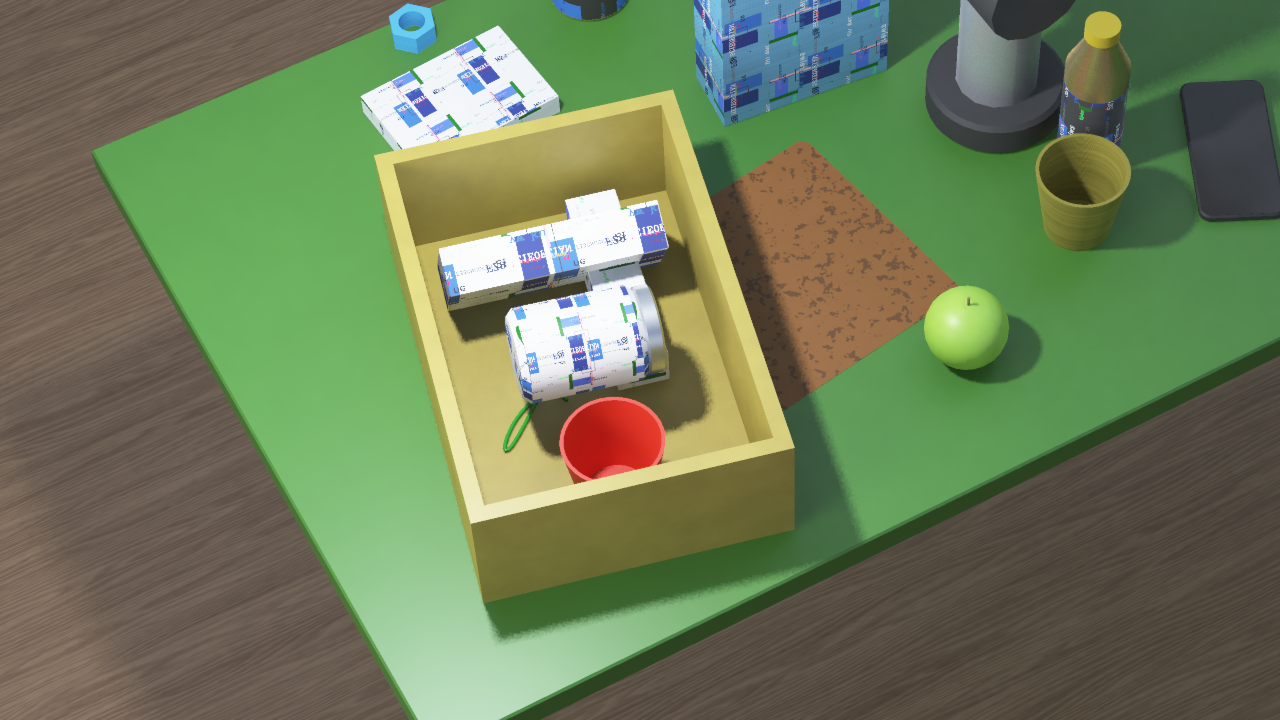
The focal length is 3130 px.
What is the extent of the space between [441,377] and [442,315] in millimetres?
188

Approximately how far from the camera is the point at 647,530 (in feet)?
8.178

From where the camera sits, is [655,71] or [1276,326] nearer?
[1276,326]

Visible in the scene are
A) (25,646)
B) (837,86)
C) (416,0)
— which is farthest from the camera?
(416,0)

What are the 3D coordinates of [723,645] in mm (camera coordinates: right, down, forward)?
(92, 313, 3434)

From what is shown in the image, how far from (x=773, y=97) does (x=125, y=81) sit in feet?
4.552

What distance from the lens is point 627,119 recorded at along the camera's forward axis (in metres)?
2.660

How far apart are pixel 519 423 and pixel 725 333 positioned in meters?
0.189

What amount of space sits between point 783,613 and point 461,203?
3.018 ft

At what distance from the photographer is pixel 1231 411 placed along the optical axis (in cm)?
358.5

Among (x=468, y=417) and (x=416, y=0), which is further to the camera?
(x=416, y=0)

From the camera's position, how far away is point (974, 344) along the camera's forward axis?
8.480 feet

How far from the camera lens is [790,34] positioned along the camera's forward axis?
2729 millimetres

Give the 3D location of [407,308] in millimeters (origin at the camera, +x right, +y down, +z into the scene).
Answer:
(-198, -44, 2671)

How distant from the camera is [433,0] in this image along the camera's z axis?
399.7 centimetres

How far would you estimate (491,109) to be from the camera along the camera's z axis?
9.139 ft

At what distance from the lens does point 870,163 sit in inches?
108.79

